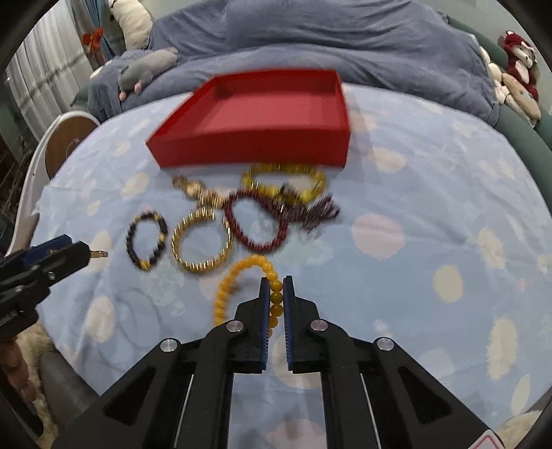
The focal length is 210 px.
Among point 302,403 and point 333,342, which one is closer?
point 333,342

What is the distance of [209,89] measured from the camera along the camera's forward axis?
33.0 cm

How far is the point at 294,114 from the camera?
11.47 inches

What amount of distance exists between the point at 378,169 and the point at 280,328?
0.621 ft

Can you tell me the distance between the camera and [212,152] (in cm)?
22.5

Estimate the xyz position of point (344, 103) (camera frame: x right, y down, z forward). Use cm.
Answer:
(8.2, -15.7, 21.6)

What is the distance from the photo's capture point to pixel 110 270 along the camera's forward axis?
17.9 cm

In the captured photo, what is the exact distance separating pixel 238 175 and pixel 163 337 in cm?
17.7

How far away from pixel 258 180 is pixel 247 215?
0.045 metres

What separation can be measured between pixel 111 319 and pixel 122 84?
51.04 inches

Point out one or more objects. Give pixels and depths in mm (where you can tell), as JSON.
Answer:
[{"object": "empty red tray", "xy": [255, 152], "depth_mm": 216}, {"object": "orange bead bracelet", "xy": [242, 287]}]

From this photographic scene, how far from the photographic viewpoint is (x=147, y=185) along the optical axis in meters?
0.242

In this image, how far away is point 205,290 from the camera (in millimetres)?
160

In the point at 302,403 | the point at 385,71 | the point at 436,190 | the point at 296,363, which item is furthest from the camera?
the point at 385,71

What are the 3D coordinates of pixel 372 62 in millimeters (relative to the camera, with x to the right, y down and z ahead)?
(402, -713, 617)

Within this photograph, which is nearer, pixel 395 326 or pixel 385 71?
pixel 395 326

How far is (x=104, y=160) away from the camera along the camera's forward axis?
32.0 centimetres

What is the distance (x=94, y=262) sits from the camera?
186 mm
